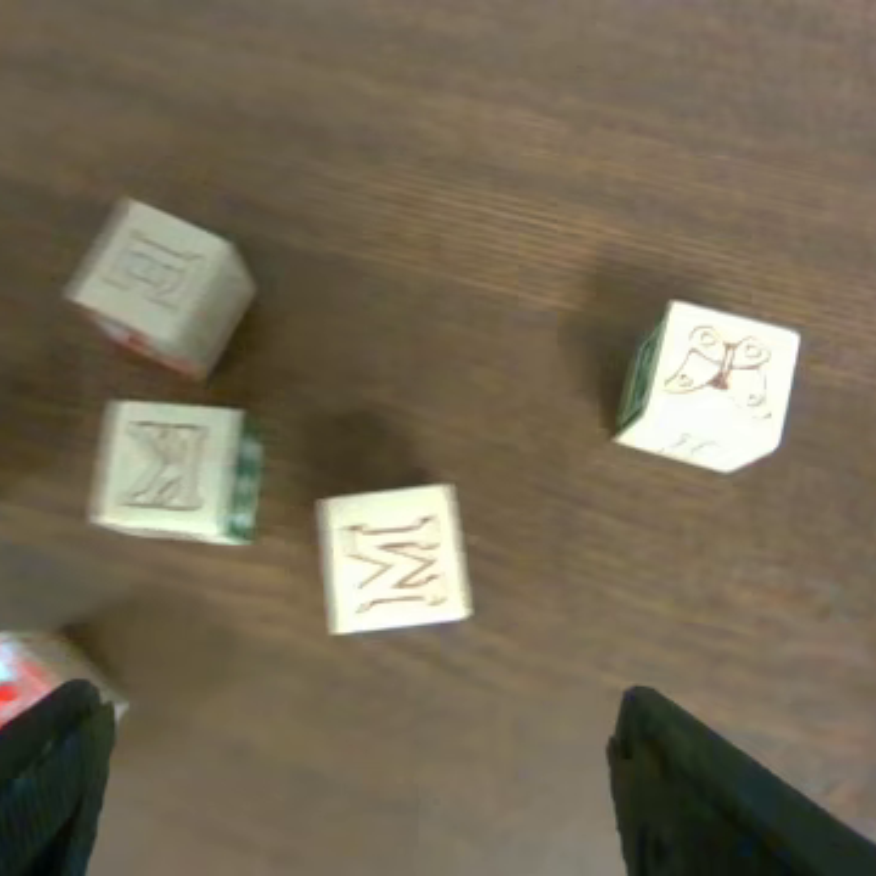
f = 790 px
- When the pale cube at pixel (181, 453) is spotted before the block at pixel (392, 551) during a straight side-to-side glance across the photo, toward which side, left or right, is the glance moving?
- Right.
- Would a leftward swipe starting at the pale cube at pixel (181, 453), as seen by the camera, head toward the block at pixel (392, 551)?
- No.
